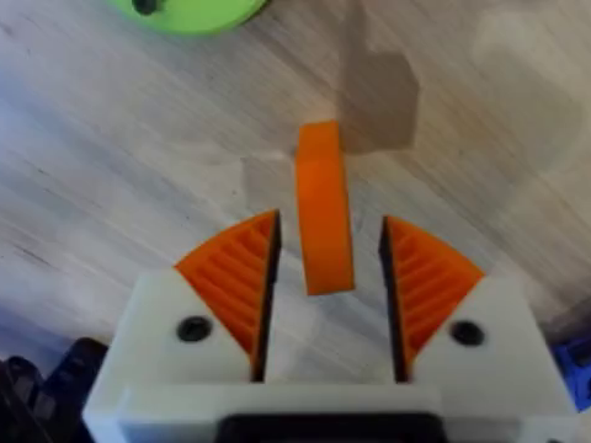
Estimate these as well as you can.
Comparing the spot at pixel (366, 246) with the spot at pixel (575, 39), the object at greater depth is the spot at pixel (366, 246).
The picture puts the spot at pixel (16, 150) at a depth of 25.7 centimetres.
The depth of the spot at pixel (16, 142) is 25.5 centimetres.
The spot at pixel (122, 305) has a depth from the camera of 31.6 centimetres.
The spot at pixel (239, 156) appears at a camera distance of 25.0 centimetres.
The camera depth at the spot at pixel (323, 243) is 18.1 centimetres.
